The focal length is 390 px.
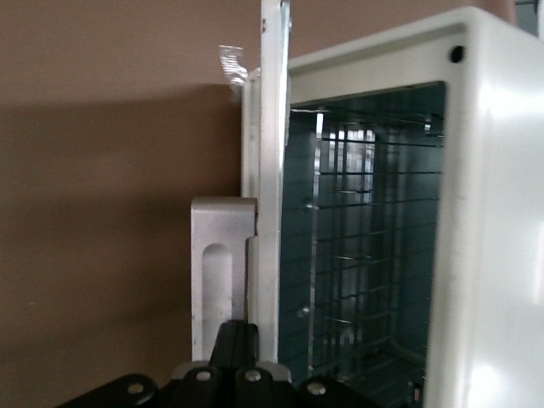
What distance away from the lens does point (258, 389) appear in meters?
0.100

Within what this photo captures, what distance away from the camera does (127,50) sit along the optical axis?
27.3cm

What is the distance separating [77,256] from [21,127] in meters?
0.091

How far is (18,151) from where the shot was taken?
0.237 metres

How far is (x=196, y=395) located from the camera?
3.83 inches

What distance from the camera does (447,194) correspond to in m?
0.173

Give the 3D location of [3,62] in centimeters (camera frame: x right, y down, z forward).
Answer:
(-16.2, -8.5, 22.8)

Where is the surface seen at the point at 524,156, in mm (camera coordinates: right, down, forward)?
(127, -24, 195)

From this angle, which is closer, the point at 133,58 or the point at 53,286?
the point at 53,286

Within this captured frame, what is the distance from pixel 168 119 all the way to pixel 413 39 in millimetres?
186

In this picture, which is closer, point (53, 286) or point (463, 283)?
point (463, 283)

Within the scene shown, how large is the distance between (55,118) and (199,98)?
4.25 inches

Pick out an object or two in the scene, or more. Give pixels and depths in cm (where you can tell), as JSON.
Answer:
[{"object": "rack", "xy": [364, 236]}, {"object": "silver handle", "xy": [221, 267], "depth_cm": 16.7}, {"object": "door", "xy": [269, 116], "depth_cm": 14.3}]

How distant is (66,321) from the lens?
0.858 ft

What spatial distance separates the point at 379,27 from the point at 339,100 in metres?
0.267

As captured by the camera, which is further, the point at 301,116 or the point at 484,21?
the point at 301,116

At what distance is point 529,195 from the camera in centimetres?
20.4

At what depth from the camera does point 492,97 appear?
170 mm
